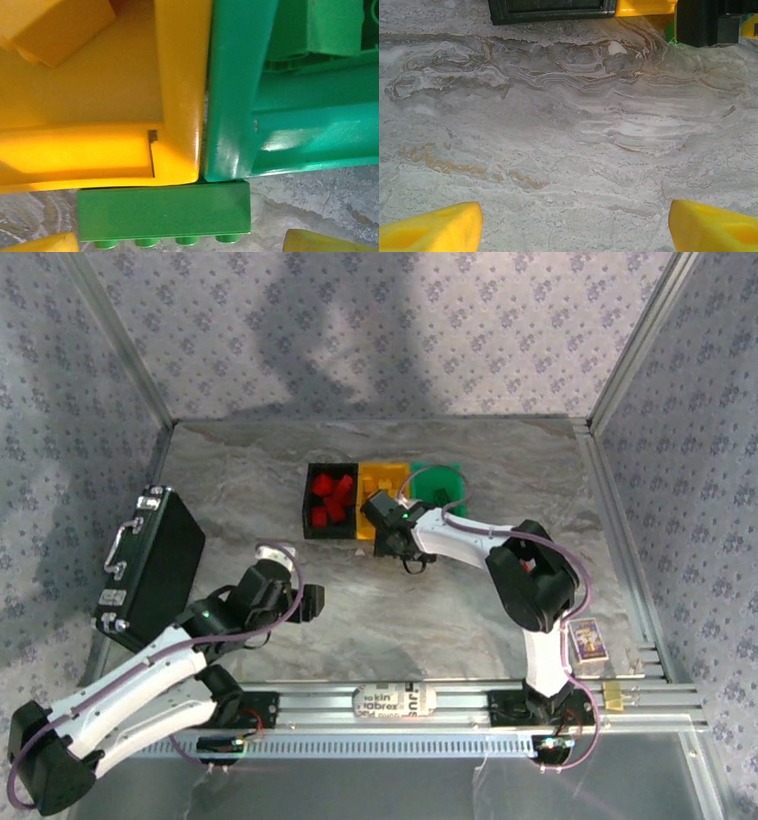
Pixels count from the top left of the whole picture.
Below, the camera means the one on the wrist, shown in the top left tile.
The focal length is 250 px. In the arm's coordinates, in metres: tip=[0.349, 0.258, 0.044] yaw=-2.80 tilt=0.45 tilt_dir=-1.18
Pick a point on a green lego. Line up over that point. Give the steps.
Green lego: pixel (164, 212)
Spot straight below the gripper: (181, 243)
Gap right in the image ≈ -0.006 m
Gap up in the image ≈ 0.014 m
Image right, in the arm's axes = (cos(yaw), sin(yaw)) = (cos(-2.80), sin(-2.80)) = (-0.942, -0.335)
Image up, in the arm's axes = (-sin(yaw), cos(yaw)) = (0.335, -0.942)
Move = gap right × image right + gap up × image up = -0.006 × (-0.942, -0.335) + 0.014 × (0.335, -0.942) = (0.010, -0.011) m
Goal = tip + move = (0.349, 0.258) + (0.010, -0.011) = (0.359, 0.247) m
Distance to move = √(0.010² + (-0.011)²) = 0.015 m
Lined up before the move (within 0.02 m)? 0.015 < 0.02, so yes
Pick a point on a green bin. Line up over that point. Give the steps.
Green bin: pixel (235, 94)
Spot straight below the gripper: (181, 243)
Gap right in the image ≈ 0.014 m
Gap up in the image ≈ 0.048 m
Image right, in the arm's axes = (cos(yaw), sin(yaw)) = (cos(-2.80), sin(-2.80)) = (-0.942, -0.335)
Image up, in the arm's axes = (-sin(yaw), cos(yaw)) = (0.335, -0.942)
Move = gap right × image right + gap up × image up = 0.014 × (-0.942, -0.335) + 0.048 × (0.335, -0.942) = (0.003, -0.050) m
Goal = tip + move = (0.349, 0.258) + (0.003, -0.050) = (0.352, 0.208) m
Distance to move = √(0.003² + (-0.050)²) = 0.050 m
Lined up before the move (within 0.02 m)? 0.050 ≥ 0.02, so no
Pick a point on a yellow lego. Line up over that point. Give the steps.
Yellow lego: pixel (53, 28)
Spot straight below the gripper: (181, 243)
Gap right in the image ≈ -0.046 m
Gap up in the image ≈ 0.082 m
Image right, in the arm's axes = (cos(yaw), sin(yaw)) = (cos(-2.80), sin(-2.80)) = (-0.942, -0.335)
Image up, in the arm's axes = (-sin(yaw), cos(yaw)) = (0.335, -0.942)
Move = gap right × image right + gap up × image up = -0.046 × (-0.942, -0.335) + 0.082 × (0.335, -0.942) = (0.071, -0.062) m
Goal = tip + move = (0.349, 0.258) + (0.071, -0.062) = (0.420, 0.196) m
Distance to move = √(0.071² + (-0.062)²) = 0.094 m
Lined up before the move (within 0.02 m)? 0.094 ≥ 0.02, so no
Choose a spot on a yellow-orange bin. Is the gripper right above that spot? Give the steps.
Yellow-orange bin: pixel (178, 94)
Spot straight below the gripper: (181, 243)
Gap right in the image ≈ 0.001 m
Gap up in the image ≈ 0.048 m
Image right, in the arm's axes = (cos(yaw), sin(yaw)) = (cos(-2.80), sin(-2.80)) = (-0.942, -0.335)
Image up, in the arm's axes = (-sin(yaw), cos(yaw)) = (0.335, -0.942)
Move = gap right × image right + gap up × image up = 0.001 × (-0.942, -0.335) + 0.048 × (0.335, -0.942) = (0.015, -0.046) m
Goal = tip + move = (0.349, 0.258) + (0.015, -0.046) = (0.364, 0.212) m
Distance to move = √(0.015² + (-0.046)²) = 0.048 m
Lined up (within 0.02 m)? 0.048 ≥ 0.02, so no
